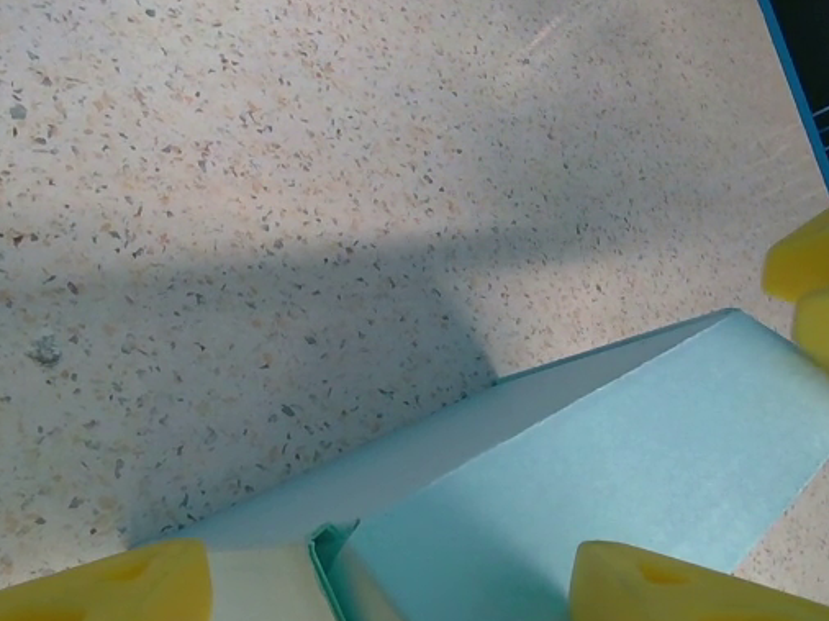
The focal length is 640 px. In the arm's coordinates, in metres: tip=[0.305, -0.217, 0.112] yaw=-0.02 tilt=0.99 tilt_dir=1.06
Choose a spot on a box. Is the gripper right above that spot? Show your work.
Box: at (626, 456)
Going straight down, the gripper lands at: (388, 574)
Error right in the picture ~ 0.054 m
Error up in the picture ~ 0.022 m
Picture right, in the arm's axes = (cos(yaw), sin(yaw)) = (cos(-0.02), sin(-0.02)) = (1.000, -0.020)
Picture up, in the arm's axes = (-sin(yaw), cos(yaw)) = (0.020, 1.000)
Move = error right * picture right + error up * picture up = 0.054 * (1.000, -0.020) + 0.022 * (0.020, 1.000) = (0.054, 0.021) m
Target = tip + move = (0.305, -0.217) + (0.054, 0.021) = (0.359, -0.196) m
Length of the move = sqrt(0.054**2 + 0.021**2) = 0.058 m
Lined up (within 0.02 m)? 0.058 >= 0.02, so no
